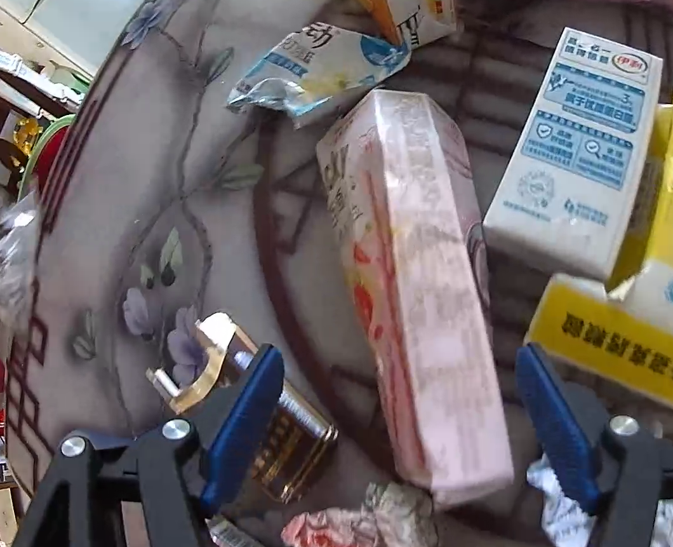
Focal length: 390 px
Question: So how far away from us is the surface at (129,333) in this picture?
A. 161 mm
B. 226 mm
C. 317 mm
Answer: B.

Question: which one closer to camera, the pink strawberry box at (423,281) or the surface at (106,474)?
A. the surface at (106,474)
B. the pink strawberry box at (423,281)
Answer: A.

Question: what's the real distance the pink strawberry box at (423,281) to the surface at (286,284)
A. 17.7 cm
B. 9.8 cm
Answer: B.

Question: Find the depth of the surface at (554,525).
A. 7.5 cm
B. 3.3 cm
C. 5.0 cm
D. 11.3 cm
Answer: D.

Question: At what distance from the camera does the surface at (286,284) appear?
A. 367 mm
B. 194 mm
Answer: B.

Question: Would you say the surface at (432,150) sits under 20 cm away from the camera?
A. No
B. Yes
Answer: B.

